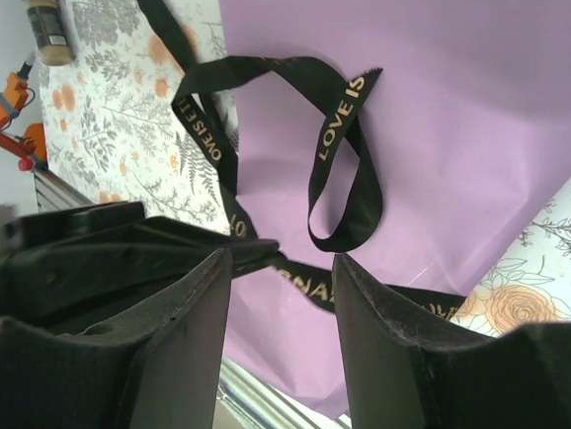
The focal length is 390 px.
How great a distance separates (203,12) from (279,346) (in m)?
0.306

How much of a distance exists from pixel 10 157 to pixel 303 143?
2.175 feet

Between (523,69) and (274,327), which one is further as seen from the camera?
(274,327)

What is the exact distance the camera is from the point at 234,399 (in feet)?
1.610

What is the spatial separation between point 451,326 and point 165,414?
5.8 centimetres

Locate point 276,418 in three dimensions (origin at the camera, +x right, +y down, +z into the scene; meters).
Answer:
(-0.011, 0.234, 0.446)

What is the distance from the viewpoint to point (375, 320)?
8.2 centimetres

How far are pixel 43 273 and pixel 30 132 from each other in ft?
2.300

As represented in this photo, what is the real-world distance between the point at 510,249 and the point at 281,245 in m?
0.163

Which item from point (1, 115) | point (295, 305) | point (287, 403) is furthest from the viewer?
point (1, 115)

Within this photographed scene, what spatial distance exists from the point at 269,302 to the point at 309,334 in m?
0.043

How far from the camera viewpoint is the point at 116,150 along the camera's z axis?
0.516 meters

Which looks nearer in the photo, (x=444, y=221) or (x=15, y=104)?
(x=444, y=221)

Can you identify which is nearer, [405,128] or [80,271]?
[80,271]

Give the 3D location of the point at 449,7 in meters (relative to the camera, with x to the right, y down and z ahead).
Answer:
(0.078, -0.099, 0.182)

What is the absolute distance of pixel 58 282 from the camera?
14.6 centimetres

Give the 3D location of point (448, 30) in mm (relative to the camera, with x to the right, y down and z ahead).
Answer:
(79, -90, 187)

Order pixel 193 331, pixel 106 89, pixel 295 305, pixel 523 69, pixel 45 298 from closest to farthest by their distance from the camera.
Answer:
pixel 193 331 < pixel 45 298 < pixel 523 69 < pixel 295 305 < pixel 106 89

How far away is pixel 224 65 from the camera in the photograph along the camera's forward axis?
305 millimetres

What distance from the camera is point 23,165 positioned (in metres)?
0.717

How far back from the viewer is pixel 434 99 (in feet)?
0.677

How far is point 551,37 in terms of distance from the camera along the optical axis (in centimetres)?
16.3

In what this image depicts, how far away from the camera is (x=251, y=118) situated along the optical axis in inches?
11.95
